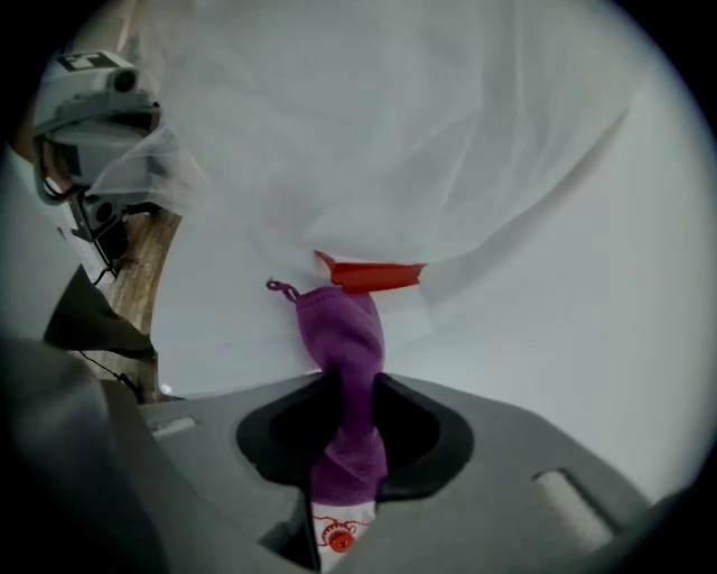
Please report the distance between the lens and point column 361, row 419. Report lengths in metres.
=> 0.088 metres.
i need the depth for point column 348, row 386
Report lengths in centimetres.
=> 9.0 centimetres.
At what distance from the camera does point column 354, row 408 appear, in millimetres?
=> 88 millimetres.
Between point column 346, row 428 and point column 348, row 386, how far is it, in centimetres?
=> 3.1 centimetres.
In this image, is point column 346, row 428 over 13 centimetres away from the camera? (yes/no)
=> No.
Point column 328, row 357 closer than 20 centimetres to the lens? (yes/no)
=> Yes.
